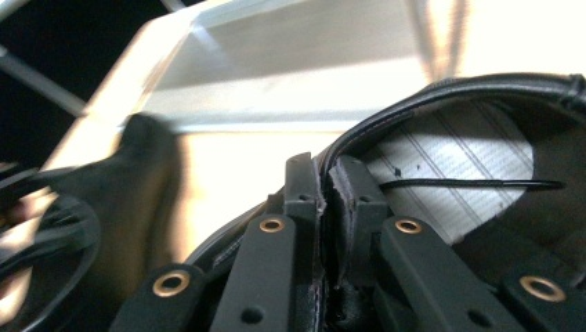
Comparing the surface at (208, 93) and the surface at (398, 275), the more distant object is the surface at (208, 93).
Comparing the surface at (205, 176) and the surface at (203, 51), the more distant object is the surface at (203, 51).
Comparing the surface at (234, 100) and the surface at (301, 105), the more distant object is the surface at (234, 100).
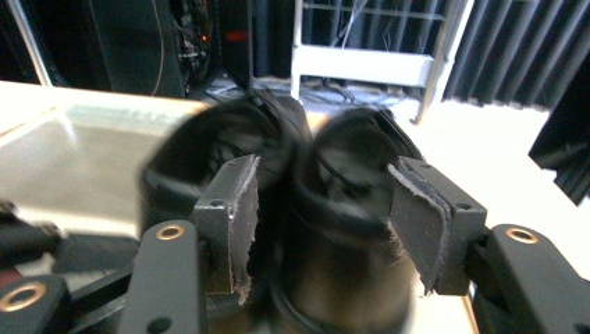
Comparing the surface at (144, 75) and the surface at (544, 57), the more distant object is the surface at (544, 57).
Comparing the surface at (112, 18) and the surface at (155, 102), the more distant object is the surface at (112, 18).
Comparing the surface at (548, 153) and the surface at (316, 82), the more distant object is the surface at (316, 82).
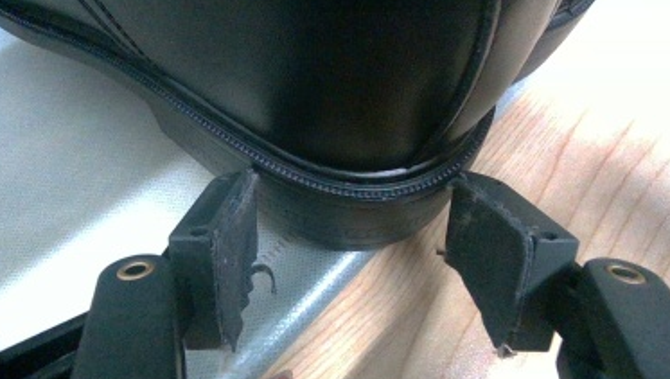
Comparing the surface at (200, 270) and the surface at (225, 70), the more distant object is the surface at (225, 70).
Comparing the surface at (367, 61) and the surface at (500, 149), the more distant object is the surface at (500, 149).
